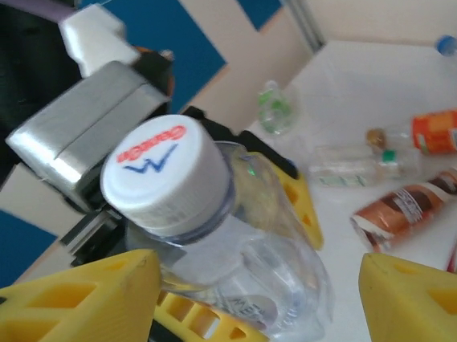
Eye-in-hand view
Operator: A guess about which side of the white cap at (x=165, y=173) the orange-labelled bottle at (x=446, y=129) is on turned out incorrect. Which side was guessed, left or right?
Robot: left
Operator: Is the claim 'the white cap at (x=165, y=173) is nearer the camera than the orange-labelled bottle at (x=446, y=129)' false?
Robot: no
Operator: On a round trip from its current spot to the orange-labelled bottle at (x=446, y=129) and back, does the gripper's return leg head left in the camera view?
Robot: yes
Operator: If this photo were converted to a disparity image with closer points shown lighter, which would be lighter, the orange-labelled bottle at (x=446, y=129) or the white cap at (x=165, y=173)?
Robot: the white cap
